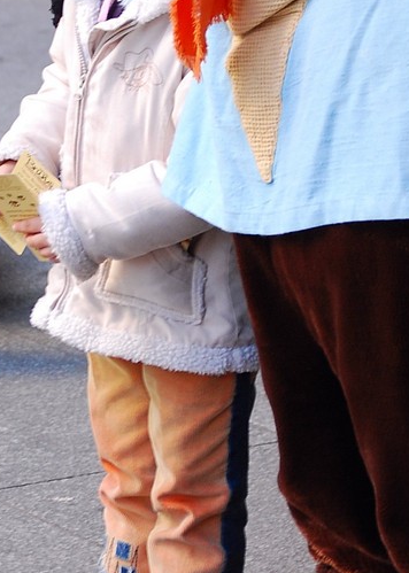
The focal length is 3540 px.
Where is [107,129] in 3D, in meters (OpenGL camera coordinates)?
(-0.16, 0.25, -5.72)

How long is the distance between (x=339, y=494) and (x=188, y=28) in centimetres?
71

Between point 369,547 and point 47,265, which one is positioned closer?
point 369,547

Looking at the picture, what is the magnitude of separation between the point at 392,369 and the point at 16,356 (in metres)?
4.75

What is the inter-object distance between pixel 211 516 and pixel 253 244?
916mm

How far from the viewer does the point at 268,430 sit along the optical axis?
8.38 metres

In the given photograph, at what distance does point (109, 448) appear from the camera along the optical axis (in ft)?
19.4

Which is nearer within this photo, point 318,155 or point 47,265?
point 318,155

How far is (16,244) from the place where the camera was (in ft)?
18.9

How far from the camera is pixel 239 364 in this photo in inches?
222

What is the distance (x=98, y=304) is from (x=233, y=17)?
3.38ft

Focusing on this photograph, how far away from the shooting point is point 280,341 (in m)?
5.00

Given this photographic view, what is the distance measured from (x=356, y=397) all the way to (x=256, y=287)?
1.24 feet

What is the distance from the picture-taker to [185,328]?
5.64m

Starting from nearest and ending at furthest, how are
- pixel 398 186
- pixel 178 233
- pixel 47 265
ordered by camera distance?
pixel 398 186
pixel 178 233
pixel 47 265

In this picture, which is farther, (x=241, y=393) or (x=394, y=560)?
(x=241, y=393)

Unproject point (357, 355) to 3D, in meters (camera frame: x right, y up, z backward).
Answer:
(0.20, -0.09, -4.62)

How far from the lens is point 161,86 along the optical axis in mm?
5663

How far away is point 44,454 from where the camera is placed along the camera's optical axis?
7.98m

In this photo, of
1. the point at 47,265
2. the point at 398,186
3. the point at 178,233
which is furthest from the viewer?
the point at 47,265

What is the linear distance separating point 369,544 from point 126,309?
2.59 ft

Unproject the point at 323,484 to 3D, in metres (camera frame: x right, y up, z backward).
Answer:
(0.17, -0.28, -5.08)

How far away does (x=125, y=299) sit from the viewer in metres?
5.73
